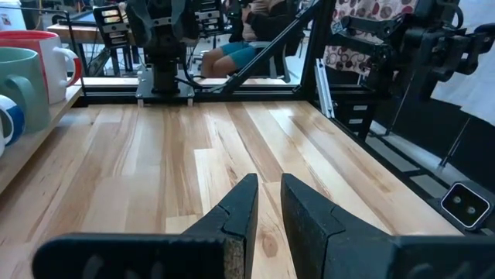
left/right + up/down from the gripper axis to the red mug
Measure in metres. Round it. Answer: left by 0.32, then up by 0.07
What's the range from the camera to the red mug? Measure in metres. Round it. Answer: 0.37
